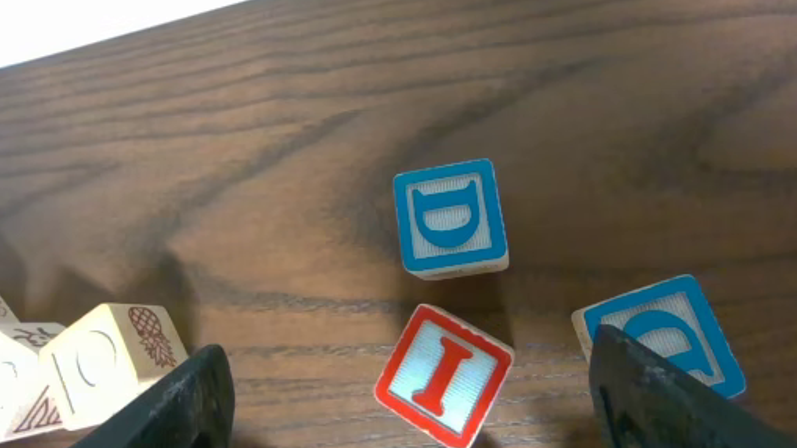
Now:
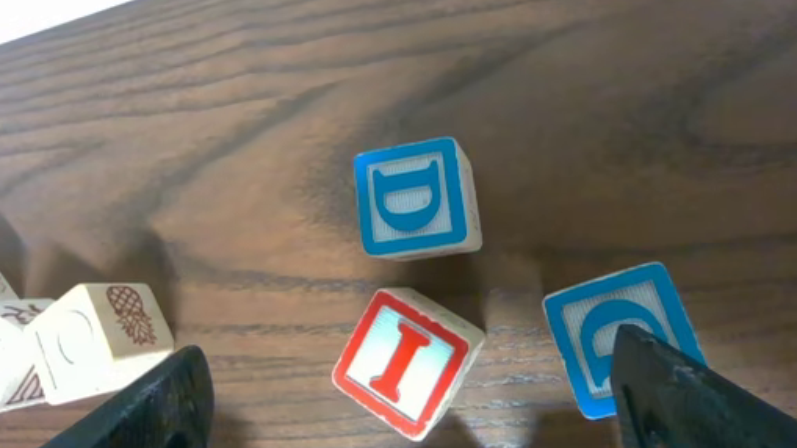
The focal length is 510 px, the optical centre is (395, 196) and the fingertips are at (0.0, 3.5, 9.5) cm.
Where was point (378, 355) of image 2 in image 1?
[421, 369]
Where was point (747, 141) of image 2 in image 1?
[754, 167]
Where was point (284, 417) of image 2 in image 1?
[309, 440]
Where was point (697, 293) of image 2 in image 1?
[718, 307]
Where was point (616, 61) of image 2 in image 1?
[629, 95]
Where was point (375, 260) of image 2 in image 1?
[404, 280]
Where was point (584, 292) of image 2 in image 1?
[621, 303]
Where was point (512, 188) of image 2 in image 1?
[536, 211]
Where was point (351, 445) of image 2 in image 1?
out of view
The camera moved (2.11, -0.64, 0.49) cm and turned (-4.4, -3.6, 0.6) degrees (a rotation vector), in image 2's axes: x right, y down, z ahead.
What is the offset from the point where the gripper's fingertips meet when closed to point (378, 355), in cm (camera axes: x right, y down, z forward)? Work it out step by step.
Same point in image 1: (421, 369)
Lens distortion: small
Without the rotation = (421, 369) rotated by (4.4, 3.6, -0.6) degrees = (454, 327)
Parallax in x = 454 - 378 = 76 px
Pixels from centre = 454 - 395 = 59 px
Depth = (focal length × move right - pixels from centre × move ahead) / parallax = (510 × 2.11 - 59 × 0.49) / 76 = (1076.1 - 28.91) / 76 = 1047.19 / 76 = 13.8 cm
Right of the camera = (x - centre x) × depth / focal length = (378 - 395) × 13.8 / 510 = -0.5 cm
Down from the camera = (y - centre y) × depth / focal length = (355 - 196) × 13.8 / 510 = 4.3 cm
From the fingertips = (right, down, depth) - fingertips = (-0.5, 4.3, 13.8) - (0.0, 3.5, 9.5) = (-0.5, 0.8, 4.3) cm
Would the fingertips close on that exact spot? no
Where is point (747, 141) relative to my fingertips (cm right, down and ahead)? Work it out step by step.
Same point in image 1: (754, 167)
Lens distortion: small
Without the rotation = (754, 167) rotated by (4.4, 3.6, -0.6) degrees = (807, 121)
Parallax in x = 807 - 747 = 60 px
Pixels from centre = 807 - 395 = 412 px
Depth = (focal length × move right - pixels from centre × move ahead) / parallax = (510 × 2.11 - 412 × 0.49) / 60 = (1076.1 - 201.88) / 60 = 874.22 / 60 = 14.6 cm
Right of the camera = (x - centre x) × depth / focal length = (747 - 395) × 14.6 / 510 = 10.1 cm
Down from the camera = (y - centre y) × depth / focal length = (141 - 196) × 14.6 / 510 = -1.6 cm
From the fingertips = (right, down, depth) - fingertips = (10.1, -1.6, 14.6) - (0.0, 3.5, 9.5) = (10.1, -5.1, 5.1) cm
Would the fingertips close on that exact spot? no
